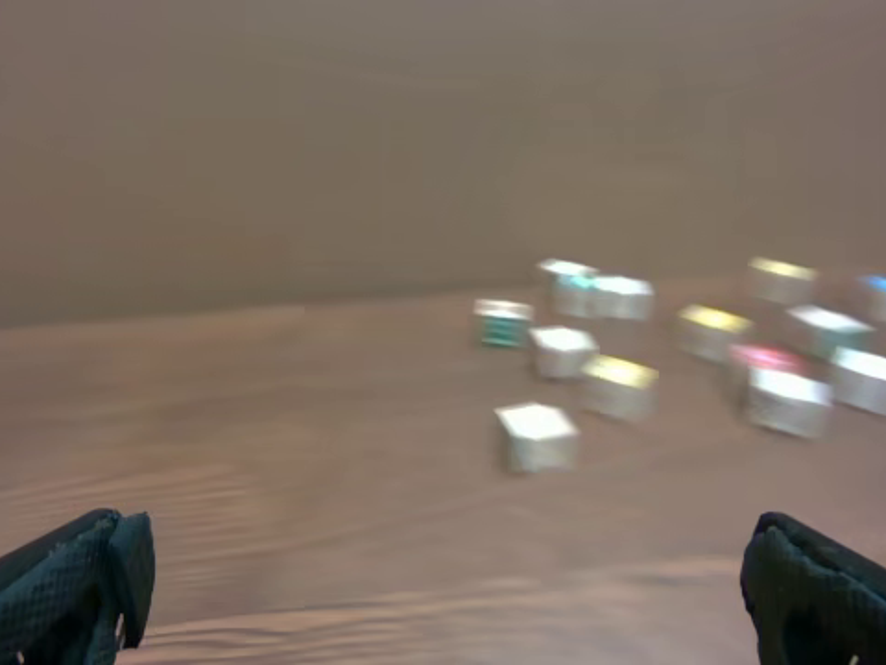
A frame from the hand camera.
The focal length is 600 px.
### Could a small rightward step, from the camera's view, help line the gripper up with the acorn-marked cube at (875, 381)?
Yes

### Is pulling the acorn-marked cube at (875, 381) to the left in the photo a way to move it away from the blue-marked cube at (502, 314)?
No

